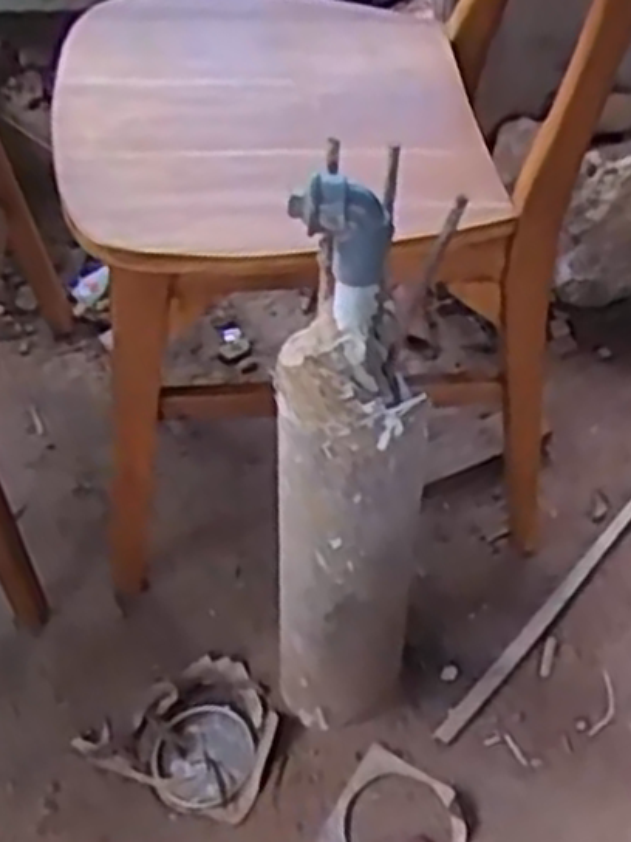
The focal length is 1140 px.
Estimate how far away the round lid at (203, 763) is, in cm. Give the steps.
Edge pixels: (201, 702), (201, 811)
Real size ≈ 10.4 cm
Size in the image = 811 - 702 = 109 px
Distance = focal length · real size / size in the image = 1140 · 10.4 / 109 = 108.8 cm
